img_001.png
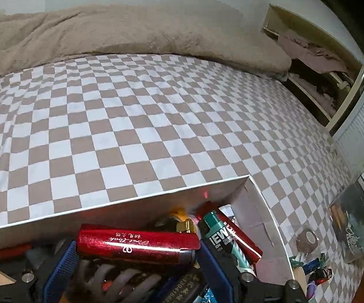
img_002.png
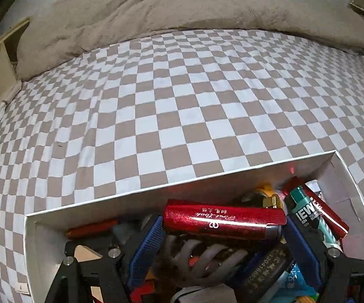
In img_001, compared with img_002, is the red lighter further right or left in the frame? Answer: left
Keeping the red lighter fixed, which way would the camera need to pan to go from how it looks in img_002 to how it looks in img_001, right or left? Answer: right
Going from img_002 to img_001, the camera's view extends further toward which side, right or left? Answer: right
